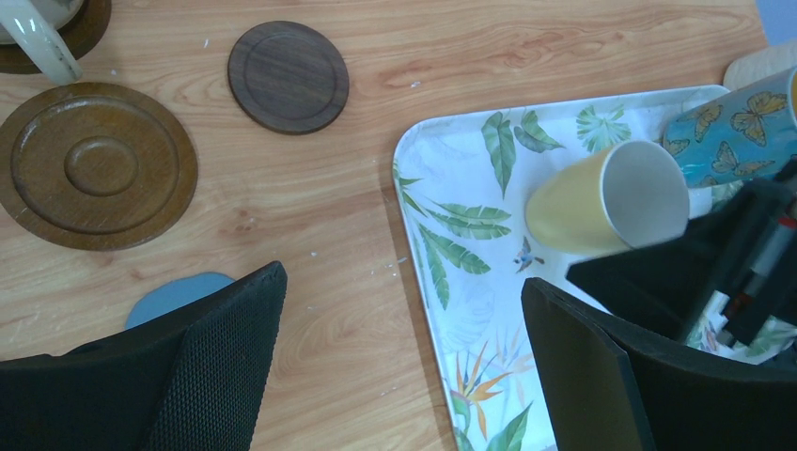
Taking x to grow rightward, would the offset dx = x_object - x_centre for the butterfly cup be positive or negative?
positive
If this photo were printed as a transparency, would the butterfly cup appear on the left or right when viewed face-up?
right
